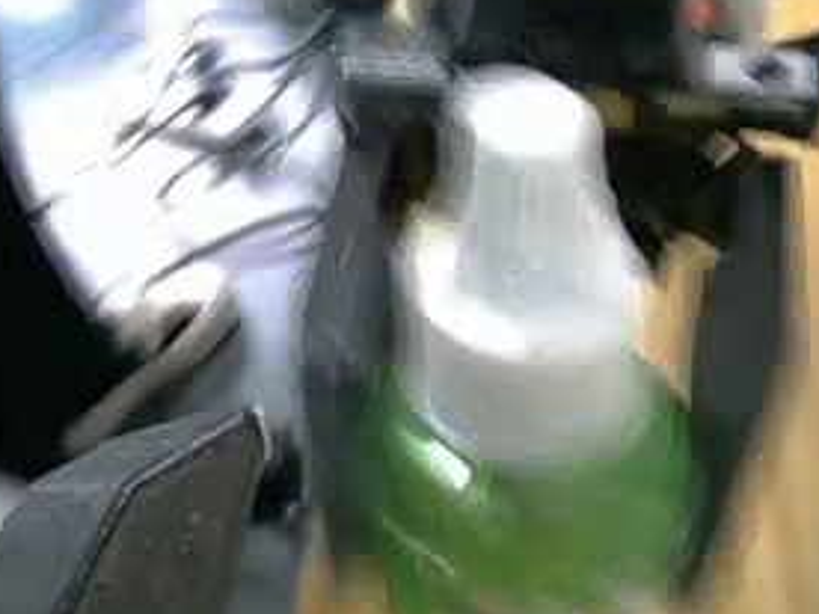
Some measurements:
Prompt: Measure the width of the small white cap at x=523, y=274 from the image. Give it in cm.
Response: 3 cm

Prompt: What is the longest dimension of the small white cap at x=523, y=274, in cm?
Response: 4 cm

